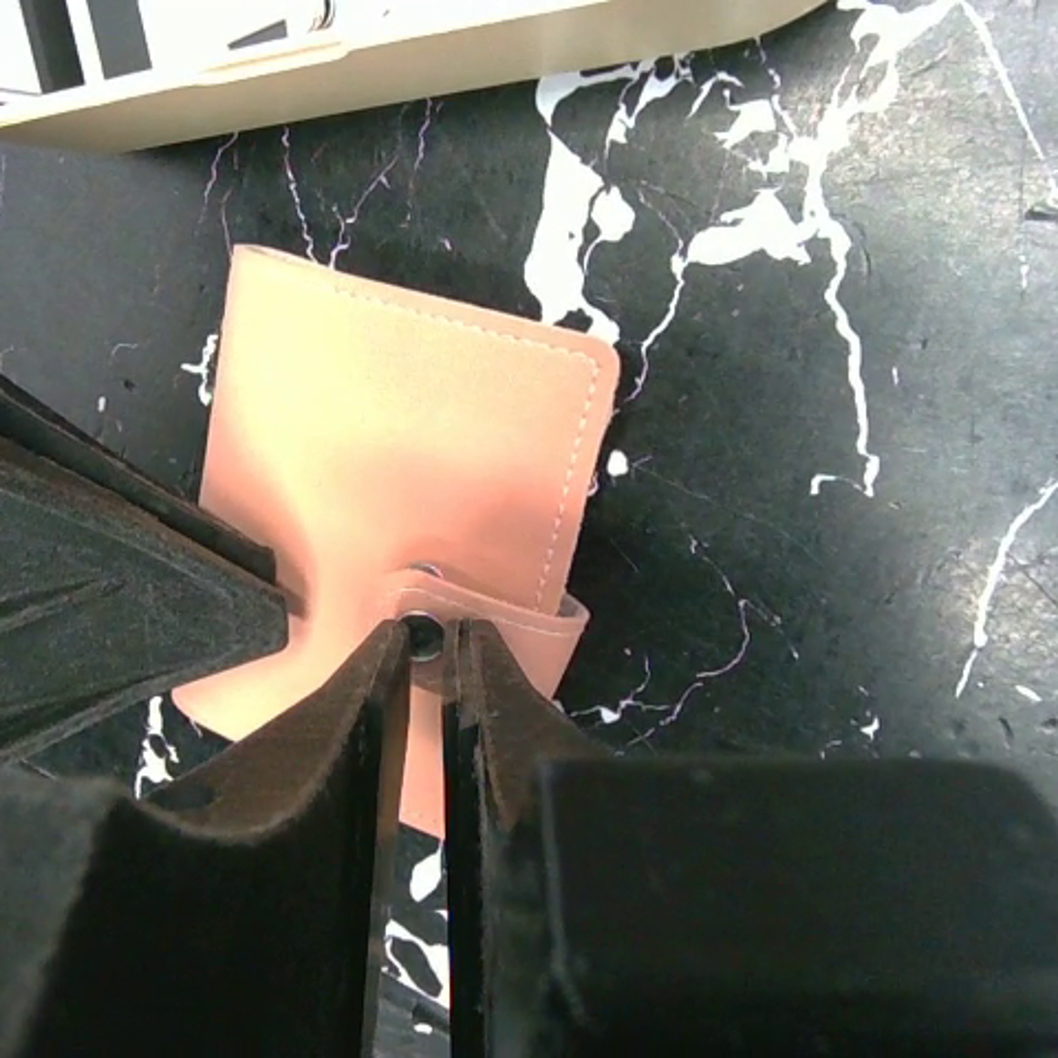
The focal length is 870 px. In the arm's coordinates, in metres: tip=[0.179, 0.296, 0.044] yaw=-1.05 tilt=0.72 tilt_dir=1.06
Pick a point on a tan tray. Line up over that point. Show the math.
Tan tray: pixel (318, 76)
Where the gripper would land: (439, 624)
Gap right in the image: about -0.014 m
Gap up in the image: about 0.086 m
Image right, in the arm's axes = (cos(yaw), sin(yaw)) = (cos(-1.05), sin(-1.05)) = (0.498, -0.867)
Image up, in the arm's axes = (-sin(yaw), cos(yaw)) = (0.867, 0.498)
Move = gap right * image right + gap up * image up = -0.014 * (0.498, -0.867) + 0.086 * (0.867, 0.498) = (0.068, 0.055) m
Goal = tip + move = (0.179, 0.296) + (0.068, 0.055) = (0.247, 0.351) m
Distance to move = sqrt(0.068^2 + 0.055^2) = 0.087 m
Lined up already (within 0.02 m)? 0.087 >= 0.02, so no
